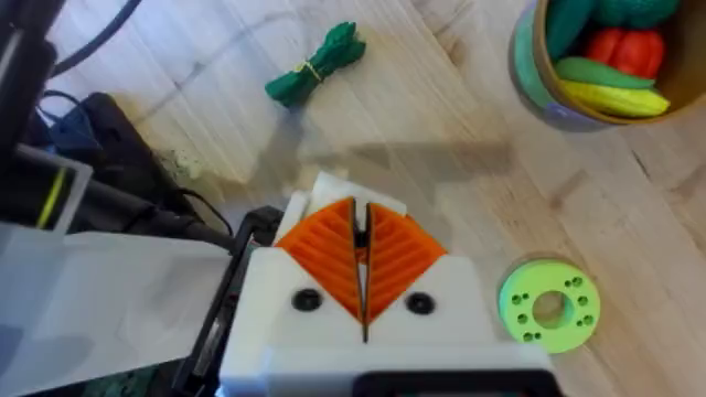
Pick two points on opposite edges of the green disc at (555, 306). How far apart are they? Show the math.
Physical size ~ 9.2 cm
Edges: (502, 286), (596, 322)
Apparent size = sqrt((596 - 502)**2 + (322 - 286)**2) = 101 px
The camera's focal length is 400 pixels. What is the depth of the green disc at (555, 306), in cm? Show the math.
Depth = focal length * physical size / apparent size = 400 * 9.2 / 101 = 36.4 cm
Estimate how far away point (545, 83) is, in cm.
30.0
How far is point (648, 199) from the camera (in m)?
0.381
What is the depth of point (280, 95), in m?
0.367
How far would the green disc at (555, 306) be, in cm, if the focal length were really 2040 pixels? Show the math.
Depth = focal length * physical size / apparent size = 2040 * 9.2 / 101 = 185.8 cm
